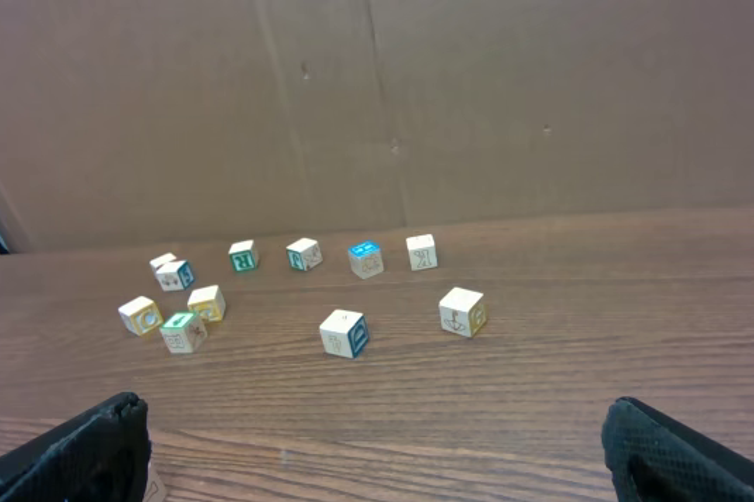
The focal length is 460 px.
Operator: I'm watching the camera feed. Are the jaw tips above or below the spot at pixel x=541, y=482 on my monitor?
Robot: Above.
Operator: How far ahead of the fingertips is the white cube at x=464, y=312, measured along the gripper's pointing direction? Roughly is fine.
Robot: 27 cm.
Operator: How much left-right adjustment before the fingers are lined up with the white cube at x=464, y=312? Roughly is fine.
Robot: 7 cm to the right.
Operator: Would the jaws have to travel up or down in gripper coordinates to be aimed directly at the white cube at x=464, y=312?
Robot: Down.
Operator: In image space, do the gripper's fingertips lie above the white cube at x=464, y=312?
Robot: No.
